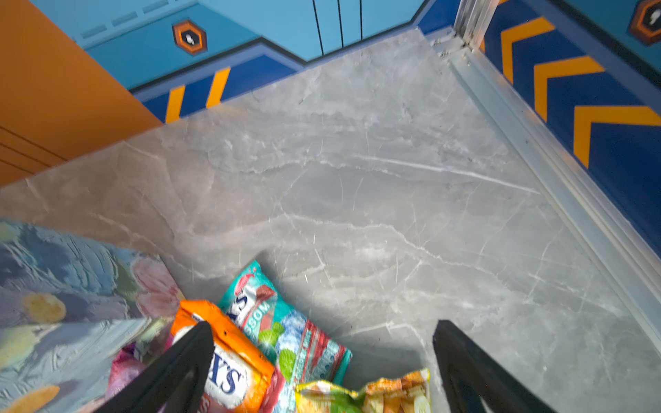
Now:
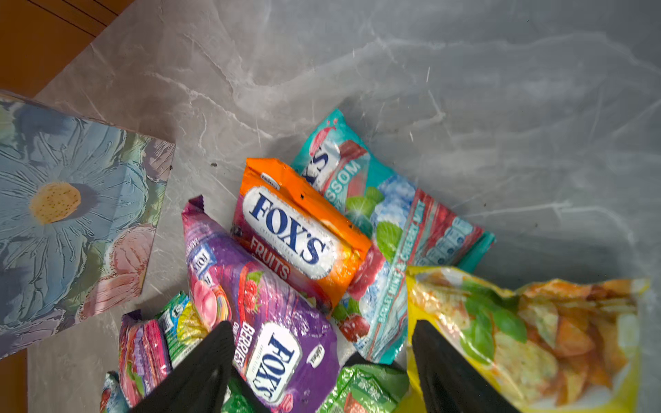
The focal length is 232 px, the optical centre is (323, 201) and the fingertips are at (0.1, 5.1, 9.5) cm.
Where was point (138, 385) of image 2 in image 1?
out of view
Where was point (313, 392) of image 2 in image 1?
out of view
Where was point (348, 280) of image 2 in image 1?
[258, 404]
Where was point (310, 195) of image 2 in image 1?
[232, 331]
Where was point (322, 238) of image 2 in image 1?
[238, 368]
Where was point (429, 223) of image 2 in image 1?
[313, 347]
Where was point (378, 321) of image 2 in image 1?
out of view
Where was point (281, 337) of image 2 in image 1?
out of view
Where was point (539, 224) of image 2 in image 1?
[380, 338]
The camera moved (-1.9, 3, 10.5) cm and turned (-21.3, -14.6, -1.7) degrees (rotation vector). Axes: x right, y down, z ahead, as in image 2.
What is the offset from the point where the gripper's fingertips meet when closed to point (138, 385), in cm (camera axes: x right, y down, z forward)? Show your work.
Same point in image 1: out of view, so can't triangulate
Estimated depth ~ 23.3 cm
Right of the camera ~ -18.6 cm
Down from the camera ~ 17.3 cm
Offset = (right, down, depth) - fingertips = (-18.6, 17.3, 23.3) - (0.1, 5.1, 9.5) = (-18.7, 12.2, 13.8) cm
Between the fingers? no
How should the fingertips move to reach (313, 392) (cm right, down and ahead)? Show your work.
Same point in image 1: out of view, so can't triangulate
Estimated depth ~ 17.2 cm
Right of the camera ~ -0.8 cm
Down from the camera ~ 13.2 cm
Offset = (right, down, depth) - fingertips = (-0.8, 13.2, 17.2) - (0.1, 5.1, 9.5) = (-0.9, 8.1, 7.7) cm
Between the fingers? no
